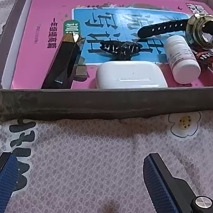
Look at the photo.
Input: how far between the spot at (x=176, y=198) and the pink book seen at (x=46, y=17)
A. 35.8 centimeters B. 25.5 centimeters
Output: B
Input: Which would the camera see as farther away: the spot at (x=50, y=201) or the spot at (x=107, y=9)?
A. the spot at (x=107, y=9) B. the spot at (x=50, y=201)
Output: A
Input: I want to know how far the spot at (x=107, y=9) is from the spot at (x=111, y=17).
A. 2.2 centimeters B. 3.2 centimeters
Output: A
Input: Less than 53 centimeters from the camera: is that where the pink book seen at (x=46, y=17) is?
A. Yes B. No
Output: A
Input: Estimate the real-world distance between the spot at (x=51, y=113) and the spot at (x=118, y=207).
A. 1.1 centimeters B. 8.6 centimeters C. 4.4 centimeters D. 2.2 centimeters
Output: B
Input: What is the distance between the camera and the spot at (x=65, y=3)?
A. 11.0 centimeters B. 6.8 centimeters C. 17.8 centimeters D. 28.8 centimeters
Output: D
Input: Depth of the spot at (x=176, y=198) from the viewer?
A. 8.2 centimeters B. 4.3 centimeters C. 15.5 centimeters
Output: A
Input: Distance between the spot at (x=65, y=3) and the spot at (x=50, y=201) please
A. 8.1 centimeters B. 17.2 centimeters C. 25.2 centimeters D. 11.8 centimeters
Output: C
